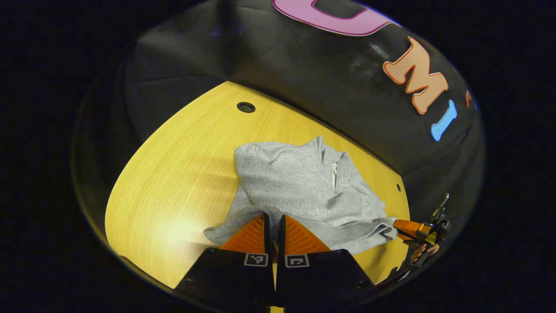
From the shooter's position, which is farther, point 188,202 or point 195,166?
point 195,166

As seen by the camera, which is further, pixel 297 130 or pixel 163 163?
pixel 297 130

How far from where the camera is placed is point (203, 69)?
0.928ft

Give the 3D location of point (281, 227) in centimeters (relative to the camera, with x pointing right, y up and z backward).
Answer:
(0.4, -7.1, -11.3)

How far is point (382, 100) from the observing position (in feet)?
0.946

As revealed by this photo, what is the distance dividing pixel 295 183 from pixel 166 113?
19.21 inches

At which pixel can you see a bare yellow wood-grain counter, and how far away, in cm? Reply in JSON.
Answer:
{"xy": [182, 174], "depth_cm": 19.3}

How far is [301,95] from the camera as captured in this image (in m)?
0.362

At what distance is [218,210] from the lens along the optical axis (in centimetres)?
18.7

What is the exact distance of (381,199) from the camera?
0.381 metres

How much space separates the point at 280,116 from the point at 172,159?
0.314 m

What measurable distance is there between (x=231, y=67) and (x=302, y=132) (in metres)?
0.307

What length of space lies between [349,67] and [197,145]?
1.312ft

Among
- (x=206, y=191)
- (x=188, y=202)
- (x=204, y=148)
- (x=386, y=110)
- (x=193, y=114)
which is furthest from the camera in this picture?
(x=386, y=110)

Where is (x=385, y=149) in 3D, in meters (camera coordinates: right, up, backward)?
(0.442, 0.044, -0.444)

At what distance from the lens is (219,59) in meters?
0.265

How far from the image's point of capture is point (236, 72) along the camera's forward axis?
32.2 centimetres

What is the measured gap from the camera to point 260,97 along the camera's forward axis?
0.416 meters
